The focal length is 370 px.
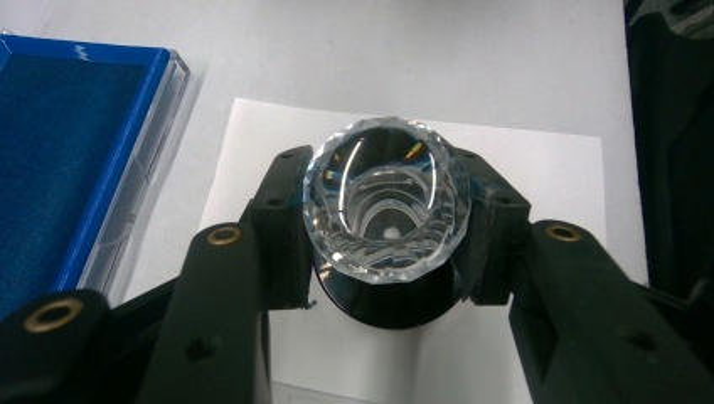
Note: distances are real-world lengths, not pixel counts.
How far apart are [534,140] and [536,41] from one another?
4.8 centimetres

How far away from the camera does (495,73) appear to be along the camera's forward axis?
0.152 meters

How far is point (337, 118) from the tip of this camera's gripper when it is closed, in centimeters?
5.5

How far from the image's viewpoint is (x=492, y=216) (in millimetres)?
78

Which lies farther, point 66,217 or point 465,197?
point 66,217

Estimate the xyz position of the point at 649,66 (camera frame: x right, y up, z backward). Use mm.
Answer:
(156, 73, -194)

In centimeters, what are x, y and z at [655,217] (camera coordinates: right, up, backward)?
(11.9, -0.6, -14.5)

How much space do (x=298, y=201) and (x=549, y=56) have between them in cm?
13.2

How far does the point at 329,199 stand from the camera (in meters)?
0.087

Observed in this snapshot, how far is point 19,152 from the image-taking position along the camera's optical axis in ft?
0.470

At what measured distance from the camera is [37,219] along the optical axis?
0.133 meters

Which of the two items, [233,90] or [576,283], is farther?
[233,90]

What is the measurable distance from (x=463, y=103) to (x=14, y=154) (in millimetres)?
180

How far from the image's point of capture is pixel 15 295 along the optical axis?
4.89 inches

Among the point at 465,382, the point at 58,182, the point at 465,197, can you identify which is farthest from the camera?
the point at 58,182

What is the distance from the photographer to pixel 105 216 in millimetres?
133

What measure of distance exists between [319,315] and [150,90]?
0.372ft

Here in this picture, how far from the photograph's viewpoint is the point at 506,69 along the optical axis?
6.01 inches

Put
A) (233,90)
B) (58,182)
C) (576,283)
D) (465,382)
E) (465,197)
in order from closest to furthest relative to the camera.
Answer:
(576,283), (465,197), (465,382), (58,182), (233,90)

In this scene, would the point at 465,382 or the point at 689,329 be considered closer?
the point at 689,329

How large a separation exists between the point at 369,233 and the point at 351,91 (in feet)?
0.284

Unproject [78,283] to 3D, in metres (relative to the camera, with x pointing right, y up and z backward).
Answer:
(-0.096, -0.028, -0.125)

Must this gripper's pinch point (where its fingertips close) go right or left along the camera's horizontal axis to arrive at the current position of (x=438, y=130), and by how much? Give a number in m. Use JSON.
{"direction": "right", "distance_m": 0.028}

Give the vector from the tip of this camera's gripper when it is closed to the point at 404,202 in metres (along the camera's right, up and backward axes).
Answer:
(0.007, -0.005, 0.019)

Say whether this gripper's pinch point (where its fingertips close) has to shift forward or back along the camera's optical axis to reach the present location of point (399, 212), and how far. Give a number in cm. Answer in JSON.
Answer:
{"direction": "back", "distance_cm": 1.9}

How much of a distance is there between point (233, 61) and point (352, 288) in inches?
4.91

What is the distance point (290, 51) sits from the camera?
16.6 centimetres
